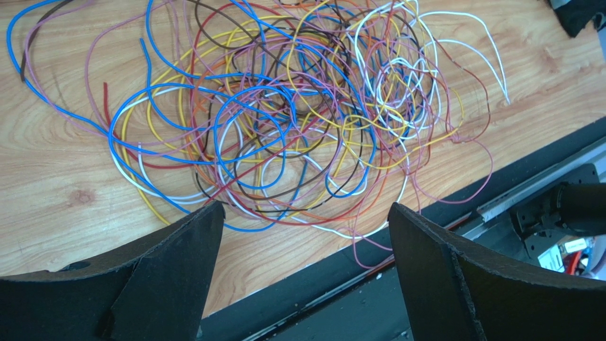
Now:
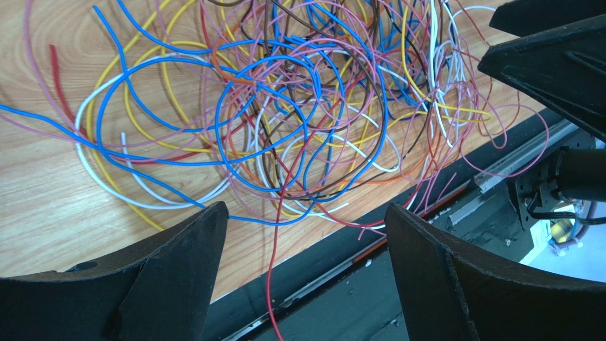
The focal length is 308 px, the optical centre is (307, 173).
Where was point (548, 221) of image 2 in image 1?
[558, 253]
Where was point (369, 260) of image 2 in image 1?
[380, 274]
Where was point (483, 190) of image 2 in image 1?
[485, 219]
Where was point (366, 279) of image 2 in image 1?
[377, 290]
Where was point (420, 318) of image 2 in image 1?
on the gripper
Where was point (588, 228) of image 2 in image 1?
[604, 263]
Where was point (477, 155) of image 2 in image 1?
[478, 187]
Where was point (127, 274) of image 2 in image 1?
on the gripper
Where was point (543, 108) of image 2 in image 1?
[540, 147]
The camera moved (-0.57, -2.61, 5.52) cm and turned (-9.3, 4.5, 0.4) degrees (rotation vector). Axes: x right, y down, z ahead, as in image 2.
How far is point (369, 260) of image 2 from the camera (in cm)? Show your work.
Same point in image 1: (380, 274)
Lens distortion: small
Without the rotation = (380, 274) rotated by (9.3, -4.5, -0.4) degrees = (353, 219)
Parallax in y = 219 - 260 = -41 px
Pixels from centre = 219 - 173 = 46 px
Depth = (focal length * move down - pixels from centre * move ahead) / parallax = (308 * (-2.61) - 46 * 5.52) / (-41) = (-803.88 - 253.92) / (-41) = -1057.8 / (-41) = 25.8 cm
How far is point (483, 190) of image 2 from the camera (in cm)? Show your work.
Same point in image 1: (485, 219)
Lens distortion: small
Without the rotation = (485, 219) rotated by (9.3, -4.5, -0.4) degrees = (453, 167)
Parallax in x = 453 - 483 = -30 px
Pixels from centre = 453 - 307 = 146 px
Depth = (focal length * move right - pixels from centre * move ahead) / parallax = (308 * (-0.57) - 146 * 5.52) / (-30) = (-175.56 - 805.92) / (-30) = -981.48 / (-30) = 32.7 cm
